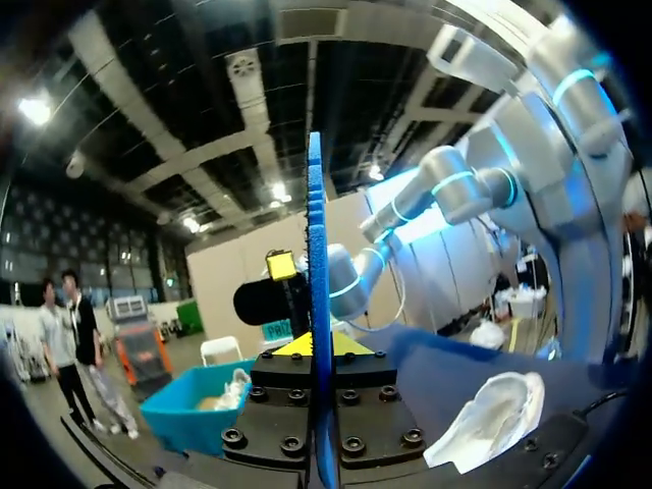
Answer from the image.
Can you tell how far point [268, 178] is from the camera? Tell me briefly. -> In this image, the depth of point [268, 178] is roughly 255.5 in.
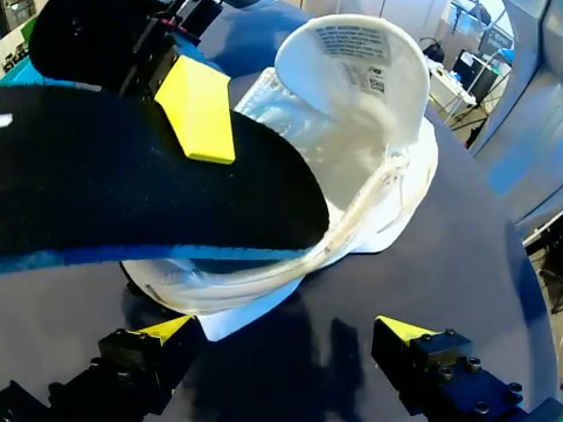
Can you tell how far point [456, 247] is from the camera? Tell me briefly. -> In this image, the depth of point [456, 247] is roughly 8.1 in.
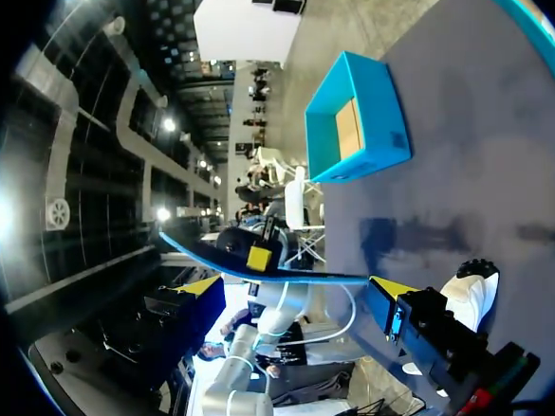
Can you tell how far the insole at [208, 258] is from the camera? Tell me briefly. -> In this image, the depth of the insole at [208, 258] is roughly 7.6 in.
